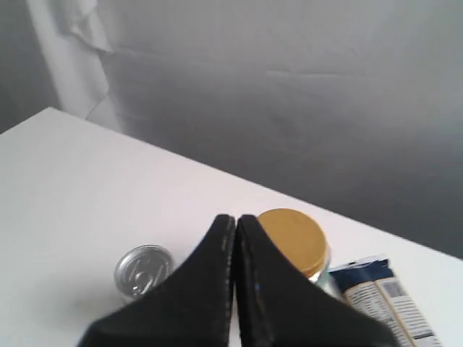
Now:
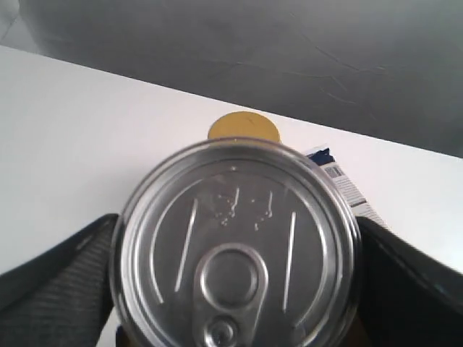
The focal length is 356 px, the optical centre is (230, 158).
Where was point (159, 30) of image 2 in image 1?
[224, 118]
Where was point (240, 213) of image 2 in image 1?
out of view
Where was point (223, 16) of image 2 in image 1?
[284, 110]
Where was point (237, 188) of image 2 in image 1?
out of view
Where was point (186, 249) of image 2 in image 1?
out of view
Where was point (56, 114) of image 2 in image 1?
[116, 187]
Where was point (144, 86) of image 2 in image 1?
[200, 168]
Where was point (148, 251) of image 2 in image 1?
out of view
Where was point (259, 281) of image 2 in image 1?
out of view
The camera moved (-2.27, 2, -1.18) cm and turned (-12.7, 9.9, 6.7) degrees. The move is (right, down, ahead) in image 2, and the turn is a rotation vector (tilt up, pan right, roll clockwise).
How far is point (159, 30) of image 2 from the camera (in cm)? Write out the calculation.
In image 1: (224, 118)
Lens distortion: small
Corrected for the turn = (224, 118) rotated by (12.7, -9.9, -6.7) degrees = (150, 38)
Parallax in x = 150 − 159 = -9 px, too small to triangulate
Depth ≈ 91.0 cm
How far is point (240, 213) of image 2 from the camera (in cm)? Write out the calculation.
In image 1: out of view, so can't triangulate
Depth ≈ 10.6 cm
